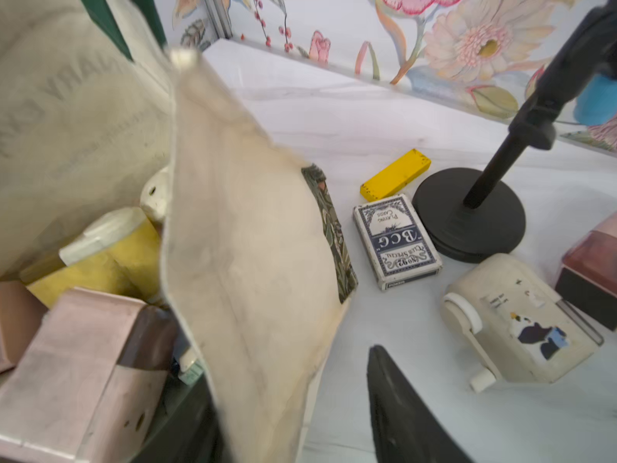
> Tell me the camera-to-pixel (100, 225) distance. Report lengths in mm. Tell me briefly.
It's roughly 180 millimetres from the lens.
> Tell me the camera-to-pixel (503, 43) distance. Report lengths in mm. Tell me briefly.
It's roughly 328 millimetres from the lens.
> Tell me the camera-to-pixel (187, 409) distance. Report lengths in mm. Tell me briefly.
It's roughly 73 millimetres from the lens.
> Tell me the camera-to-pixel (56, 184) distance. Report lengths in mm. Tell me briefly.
It's roughly 174 millimetres from the lens.
